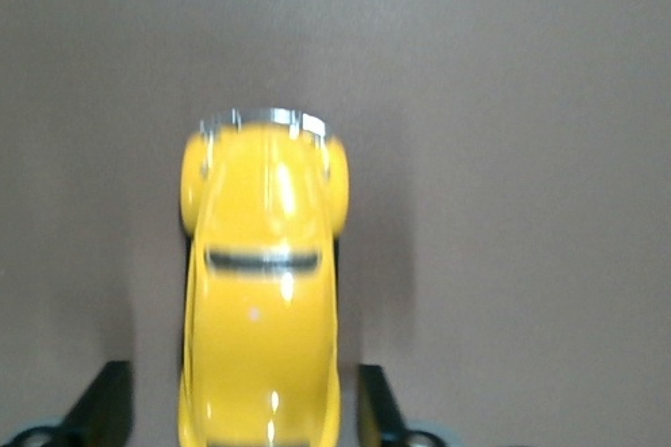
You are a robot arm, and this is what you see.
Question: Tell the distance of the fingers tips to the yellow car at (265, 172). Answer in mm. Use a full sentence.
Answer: Measured from the fingertips, the yellow car at (265, 172) is 73 mm away.

